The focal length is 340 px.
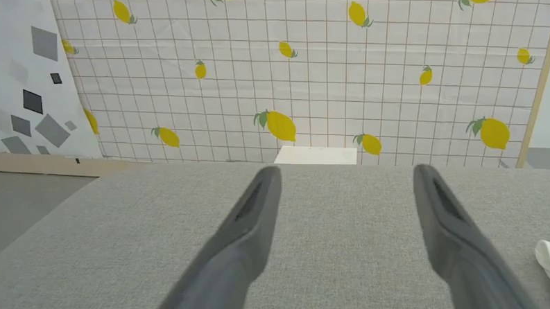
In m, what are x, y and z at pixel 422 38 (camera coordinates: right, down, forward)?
(0.359, -0.288, 0.784)

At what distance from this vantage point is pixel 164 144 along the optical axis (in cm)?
109.9

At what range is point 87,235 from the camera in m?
0.371

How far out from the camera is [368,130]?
927mm

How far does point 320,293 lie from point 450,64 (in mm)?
751

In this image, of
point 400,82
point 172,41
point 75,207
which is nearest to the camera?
point 75,207

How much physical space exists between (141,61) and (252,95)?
312mm

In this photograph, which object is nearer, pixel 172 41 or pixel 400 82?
pixel 400 82

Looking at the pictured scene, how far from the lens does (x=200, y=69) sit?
955 mm

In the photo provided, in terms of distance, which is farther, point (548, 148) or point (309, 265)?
point (548, 148)

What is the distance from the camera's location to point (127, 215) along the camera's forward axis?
395mm

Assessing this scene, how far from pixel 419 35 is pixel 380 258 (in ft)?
2.253

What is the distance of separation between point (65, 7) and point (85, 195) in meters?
0.722

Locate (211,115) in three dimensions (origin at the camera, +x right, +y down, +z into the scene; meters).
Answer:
(-0.177, -0.115, 1.015)

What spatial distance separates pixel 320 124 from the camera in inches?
37.44

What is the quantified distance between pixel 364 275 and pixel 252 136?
2.563 feet

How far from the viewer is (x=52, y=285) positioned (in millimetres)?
311

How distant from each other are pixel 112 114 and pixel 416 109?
2.889ft

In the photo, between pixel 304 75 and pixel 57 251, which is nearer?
pixel 57 251

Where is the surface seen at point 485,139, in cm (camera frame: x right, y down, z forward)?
(57.8, -4.3, 85.5)

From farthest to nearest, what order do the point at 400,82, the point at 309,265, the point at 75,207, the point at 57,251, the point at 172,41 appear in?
the point at 172,41 → the point at 400,82 → the point at 75,207 → the point at 57,251 → the point at 309,265

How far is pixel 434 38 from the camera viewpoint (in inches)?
30.59

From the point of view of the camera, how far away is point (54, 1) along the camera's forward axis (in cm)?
95.4
